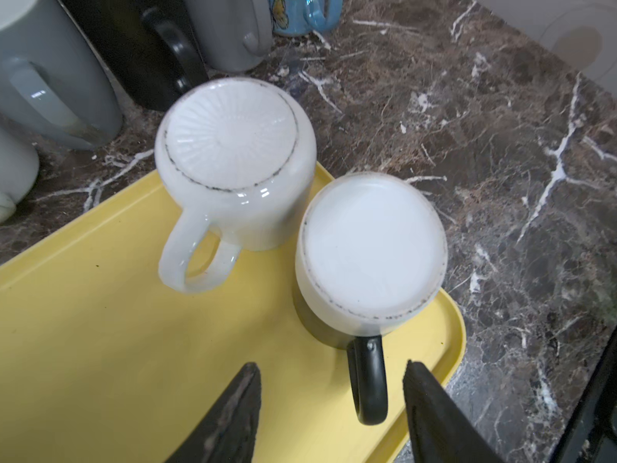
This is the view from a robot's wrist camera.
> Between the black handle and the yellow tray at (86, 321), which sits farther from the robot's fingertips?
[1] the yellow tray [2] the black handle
1
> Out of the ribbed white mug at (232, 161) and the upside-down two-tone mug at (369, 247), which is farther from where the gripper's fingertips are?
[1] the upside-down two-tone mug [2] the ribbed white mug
2
